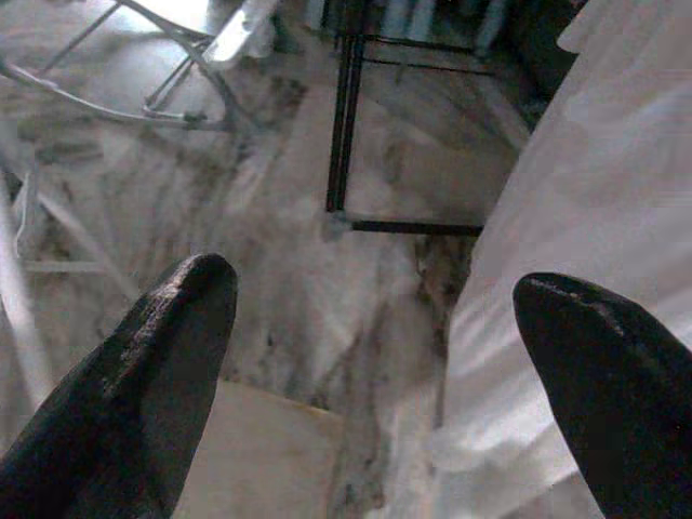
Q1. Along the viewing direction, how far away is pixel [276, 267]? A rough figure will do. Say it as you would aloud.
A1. Eighty-three centimetres.

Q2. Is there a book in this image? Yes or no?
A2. No.

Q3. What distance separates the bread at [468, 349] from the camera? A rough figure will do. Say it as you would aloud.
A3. Not in view.

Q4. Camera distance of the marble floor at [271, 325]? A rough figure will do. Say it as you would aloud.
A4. Seventy-seven centimetres.

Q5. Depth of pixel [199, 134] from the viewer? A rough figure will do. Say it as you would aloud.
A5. Ninety-seven centimetres.

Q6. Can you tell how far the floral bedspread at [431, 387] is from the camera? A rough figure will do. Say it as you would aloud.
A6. No floral bedspread visible.

